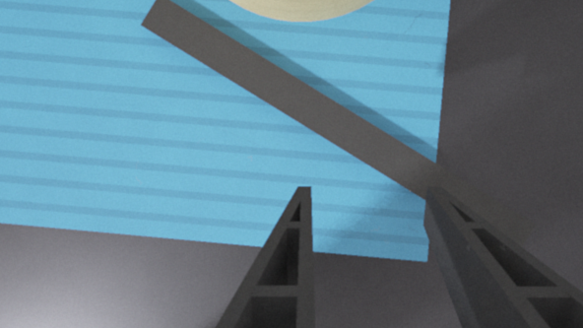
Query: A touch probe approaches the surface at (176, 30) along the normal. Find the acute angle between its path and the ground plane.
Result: 90°
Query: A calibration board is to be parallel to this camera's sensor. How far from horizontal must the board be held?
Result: 4°
